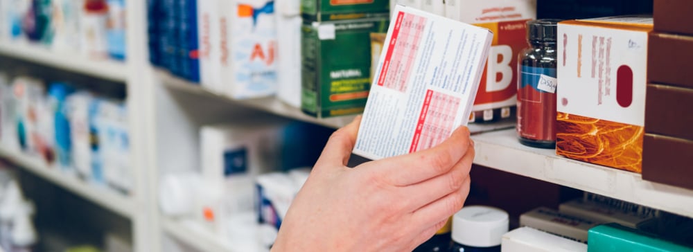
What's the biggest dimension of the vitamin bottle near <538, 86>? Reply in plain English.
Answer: Roughly 0.101 m.
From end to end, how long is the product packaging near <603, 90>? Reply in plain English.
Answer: It measures roughly 0.111 m.
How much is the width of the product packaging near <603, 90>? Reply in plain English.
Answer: Looks like 0.066 m.
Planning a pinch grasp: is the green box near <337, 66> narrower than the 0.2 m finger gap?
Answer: yes
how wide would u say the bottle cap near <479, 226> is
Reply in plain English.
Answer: Looks like 0.049 m.
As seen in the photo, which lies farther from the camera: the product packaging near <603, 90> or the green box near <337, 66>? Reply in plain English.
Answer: The green box is the farther one.
